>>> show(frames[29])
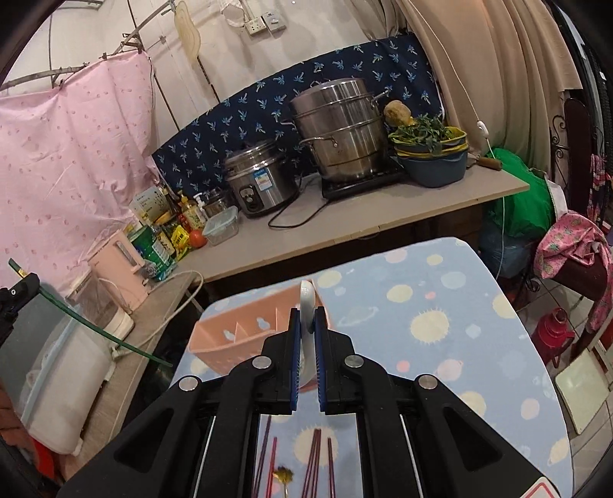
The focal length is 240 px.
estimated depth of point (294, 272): 68.0 cm
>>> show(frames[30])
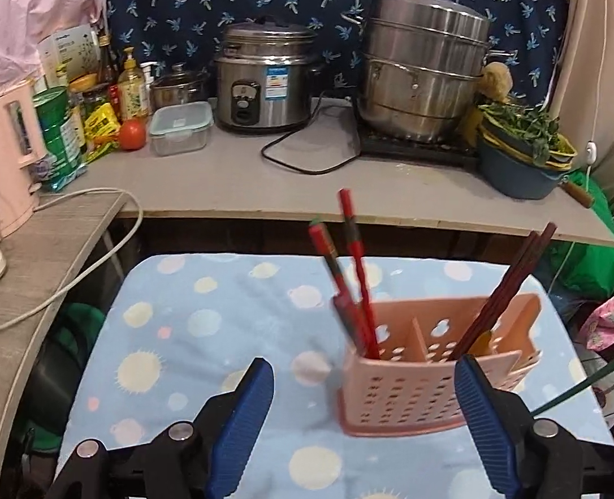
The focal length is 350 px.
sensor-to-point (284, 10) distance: 83.7 cm
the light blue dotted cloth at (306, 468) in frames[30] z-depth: 29.5 cm
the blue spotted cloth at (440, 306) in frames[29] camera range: 33.8 cm
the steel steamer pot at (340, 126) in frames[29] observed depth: 61.4 cm
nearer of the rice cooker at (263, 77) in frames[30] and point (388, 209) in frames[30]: Point (388, 209) in frames[30]
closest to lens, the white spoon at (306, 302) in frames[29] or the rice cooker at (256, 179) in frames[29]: The white spoon
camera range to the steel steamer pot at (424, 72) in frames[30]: 59.5 cm
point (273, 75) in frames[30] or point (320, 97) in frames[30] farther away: Point (320, 97) in frames[30]
